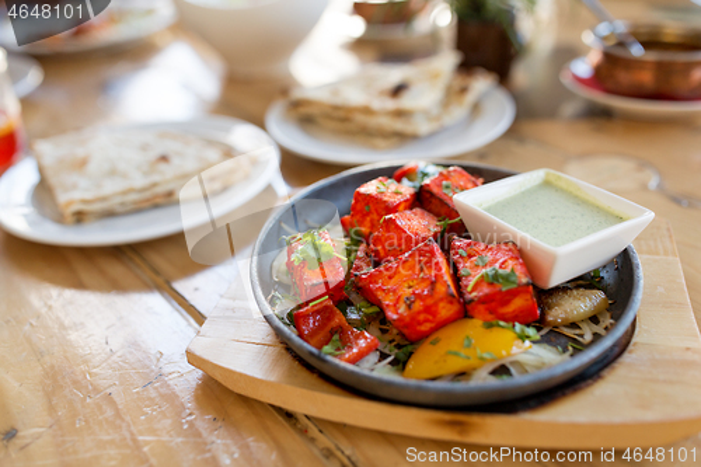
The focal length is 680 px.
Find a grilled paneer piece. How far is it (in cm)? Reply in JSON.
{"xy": [414, 290], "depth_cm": 29.8}
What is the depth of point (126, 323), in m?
0.38
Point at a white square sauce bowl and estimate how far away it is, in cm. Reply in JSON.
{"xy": [553, 222], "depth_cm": 33.3}
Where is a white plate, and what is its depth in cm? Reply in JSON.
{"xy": [422, 147], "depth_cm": 52.9}
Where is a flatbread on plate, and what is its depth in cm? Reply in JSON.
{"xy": [128, 168], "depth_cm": 48.6}
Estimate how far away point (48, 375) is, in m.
0.34
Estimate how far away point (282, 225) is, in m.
0.37
